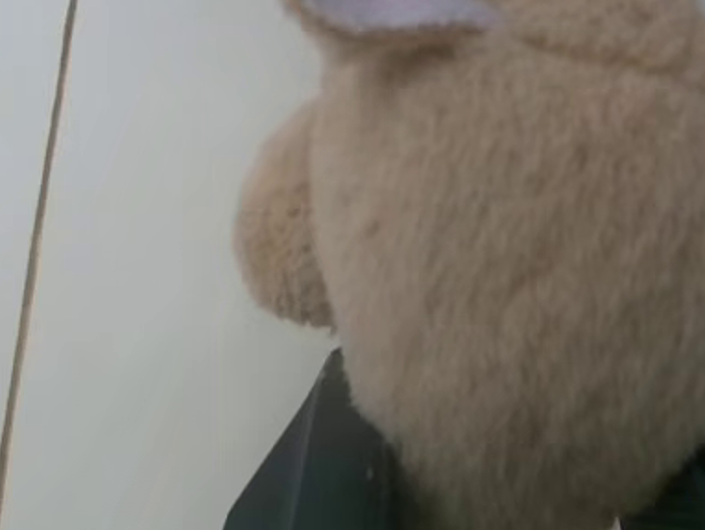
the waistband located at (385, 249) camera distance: no waistband visible
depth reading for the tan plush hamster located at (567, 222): 6 cm
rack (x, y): not in the image
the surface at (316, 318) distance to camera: 8 cm
